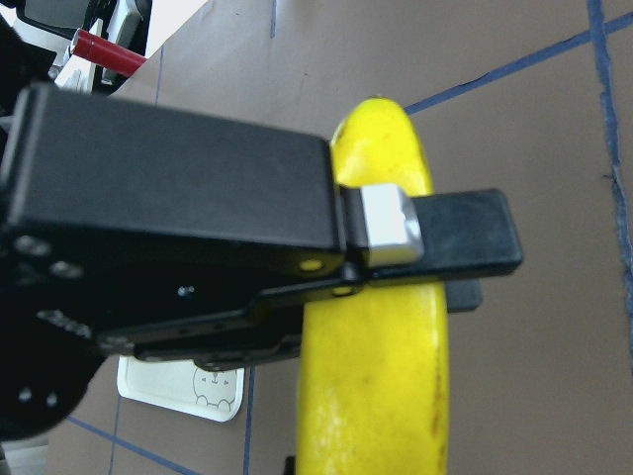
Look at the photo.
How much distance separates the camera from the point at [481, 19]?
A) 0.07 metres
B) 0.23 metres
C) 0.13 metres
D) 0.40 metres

D

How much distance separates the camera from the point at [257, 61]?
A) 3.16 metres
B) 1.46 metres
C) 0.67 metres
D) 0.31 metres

C

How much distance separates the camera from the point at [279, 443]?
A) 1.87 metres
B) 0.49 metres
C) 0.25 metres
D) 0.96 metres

B

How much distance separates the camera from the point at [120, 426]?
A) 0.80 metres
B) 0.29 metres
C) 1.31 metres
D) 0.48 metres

A

